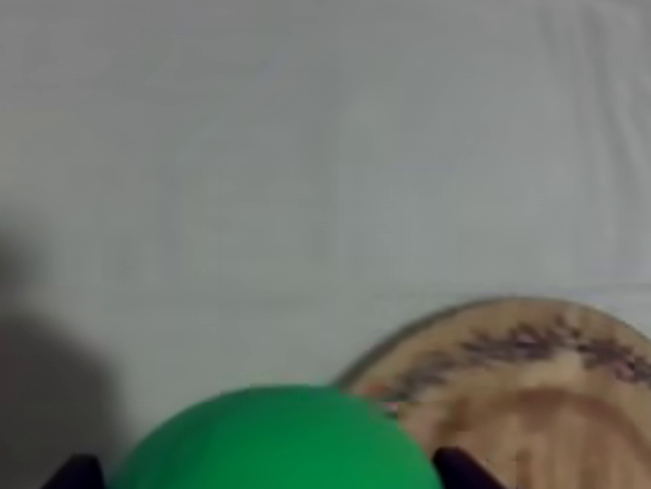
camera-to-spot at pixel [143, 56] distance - 37.7 cm.
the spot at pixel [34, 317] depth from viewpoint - 32.0 cm.
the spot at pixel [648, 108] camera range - 45.7 cm.
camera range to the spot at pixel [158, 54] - 37.9 cm.
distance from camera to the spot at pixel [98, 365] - 32.1 cm.
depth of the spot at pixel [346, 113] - 39.5 cm.
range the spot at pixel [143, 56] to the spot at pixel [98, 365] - 17.1 cm.
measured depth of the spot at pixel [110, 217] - 34.5 cm.
